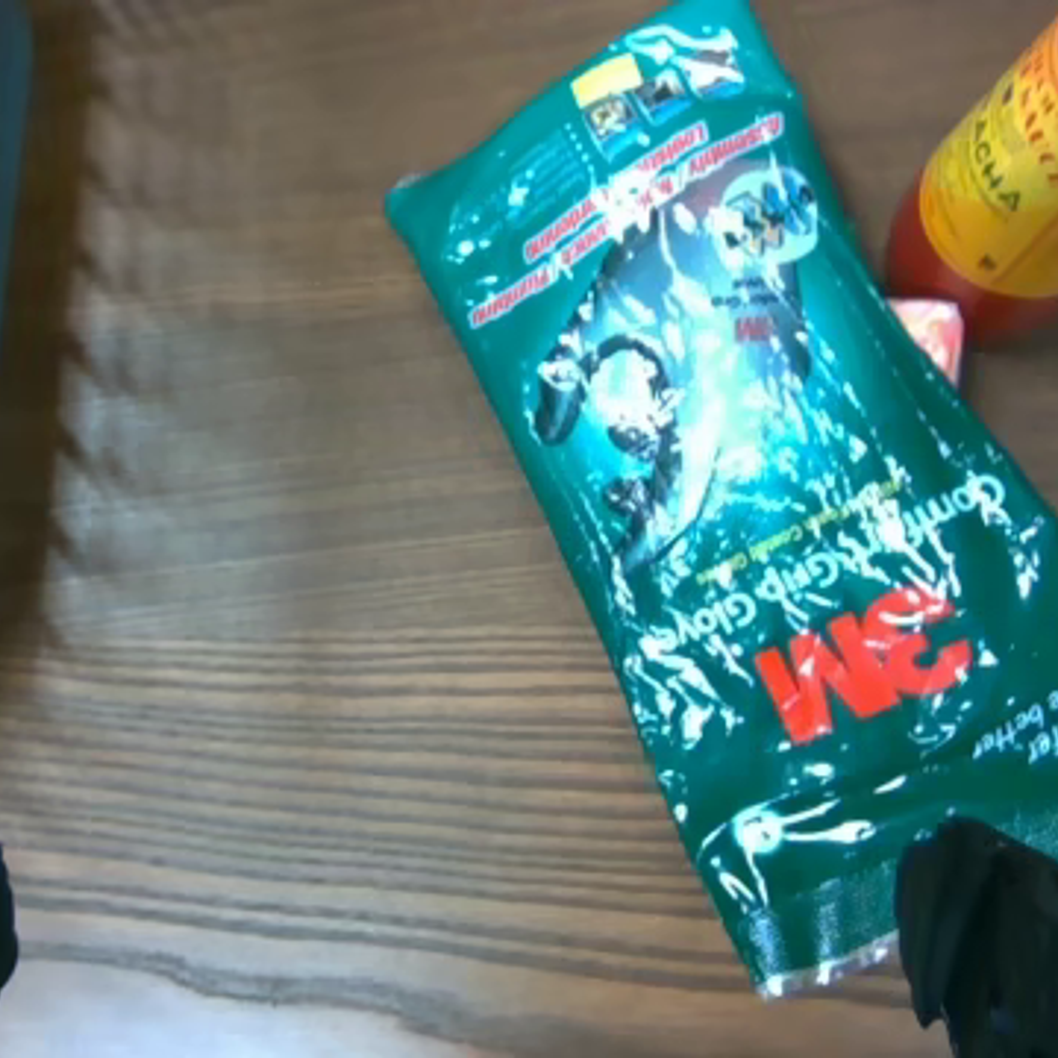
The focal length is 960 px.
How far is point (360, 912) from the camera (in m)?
0.324
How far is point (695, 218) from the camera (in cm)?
29.8
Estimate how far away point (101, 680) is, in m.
0.348
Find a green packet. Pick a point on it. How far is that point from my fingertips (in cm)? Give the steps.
Where the fingertips would meet: at (460, 869), depth ≈ 9.5 cm
Green packet: at (889, 674), depth ≈ 27.1 cm
Ahead = object depth - fingertip depth = 27.1 - 9.5 = 17.6 cm
Right of the fingertips ≈ 12.0 cm
Down from the fingertips ≈ 0.7 cm
Straight-line distance = √(ahead² + right² + down²) = √(17.6² + 12.0² + 0.7²) = 21.3 cm
